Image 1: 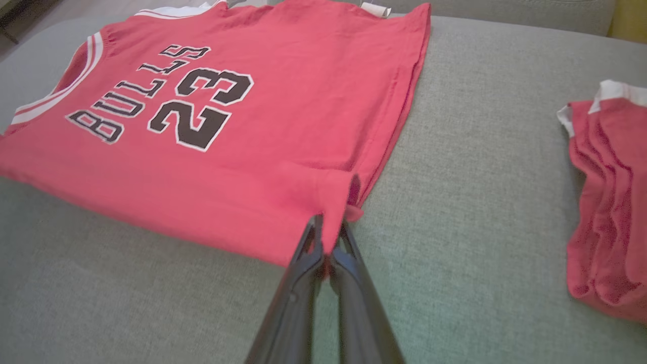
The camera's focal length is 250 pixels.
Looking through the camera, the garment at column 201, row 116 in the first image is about 0.22 metres away.
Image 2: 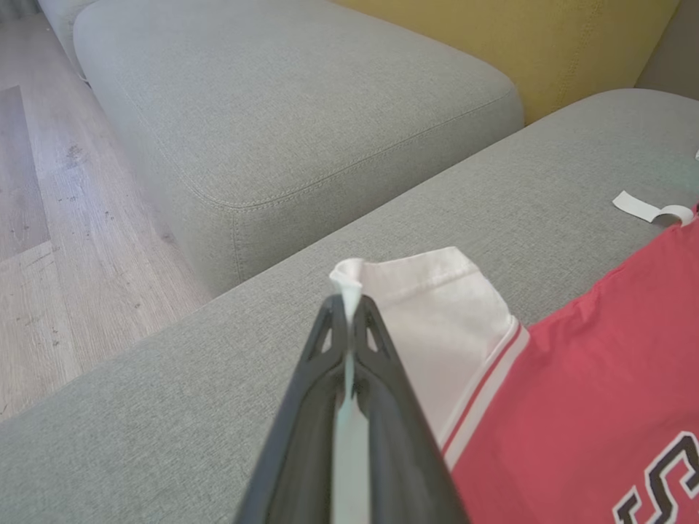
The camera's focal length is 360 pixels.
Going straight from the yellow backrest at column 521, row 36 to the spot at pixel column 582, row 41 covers 0.09 metres.
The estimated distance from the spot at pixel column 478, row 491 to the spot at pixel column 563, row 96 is 0.66 metres.
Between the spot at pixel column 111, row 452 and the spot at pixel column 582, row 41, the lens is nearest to the spot at pixel column 111, row 452.
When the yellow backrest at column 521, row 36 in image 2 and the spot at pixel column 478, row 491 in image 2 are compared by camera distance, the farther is the yellow backrest at column 521, row 36 in image 2.
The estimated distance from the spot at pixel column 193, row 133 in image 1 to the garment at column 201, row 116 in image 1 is 0.02 metres.
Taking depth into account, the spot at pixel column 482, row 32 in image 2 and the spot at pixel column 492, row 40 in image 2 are 0.03 metres apart.
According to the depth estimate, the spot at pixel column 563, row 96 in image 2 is 0.61 metres from the camera.
